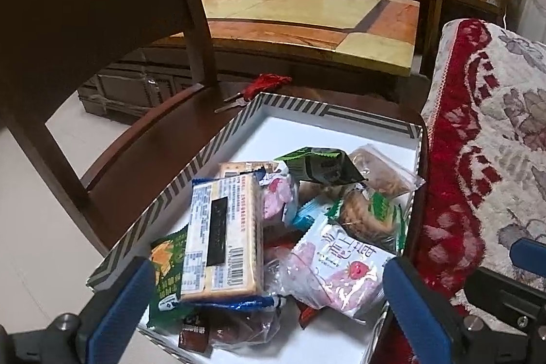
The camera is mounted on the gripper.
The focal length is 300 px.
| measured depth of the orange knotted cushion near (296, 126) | no orange knotted cushion visible |
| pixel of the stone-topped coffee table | (311, 17) |
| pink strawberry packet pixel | (345, 264) |
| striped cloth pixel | not in the image |
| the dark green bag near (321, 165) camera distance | 9 inches |
